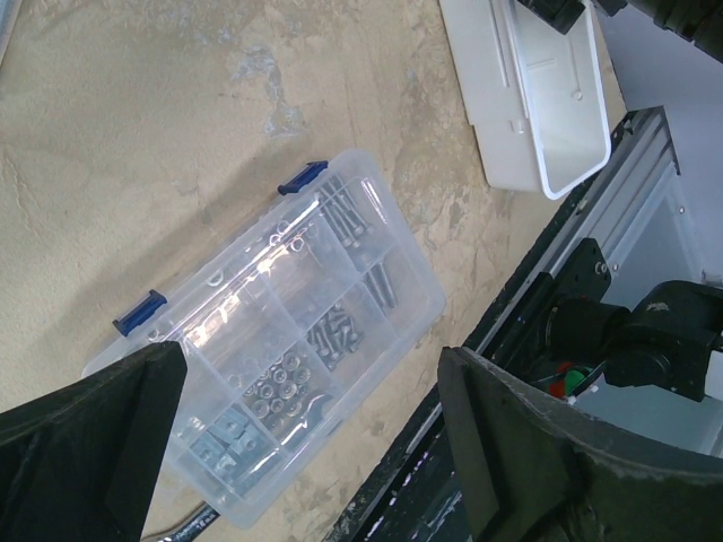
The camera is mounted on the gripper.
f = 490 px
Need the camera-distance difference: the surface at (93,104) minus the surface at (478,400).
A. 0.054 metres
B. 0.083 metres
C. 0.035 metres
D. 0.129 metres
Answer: D. 0.129 metres
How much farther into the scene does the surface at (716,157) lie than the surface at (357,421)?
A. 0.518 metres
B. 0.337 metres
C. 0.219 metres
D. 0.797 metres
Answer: C. 0.219 metres
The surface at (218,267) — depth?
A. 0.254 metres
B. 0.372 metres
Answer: A. 0.254 metres
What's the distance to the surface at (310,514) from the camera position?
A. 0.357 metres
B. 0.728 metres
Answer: A. 0.357 metres
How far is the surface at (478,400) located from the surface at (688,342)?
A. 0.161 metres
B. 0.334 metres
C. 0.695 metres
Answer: B. 0.334 metres
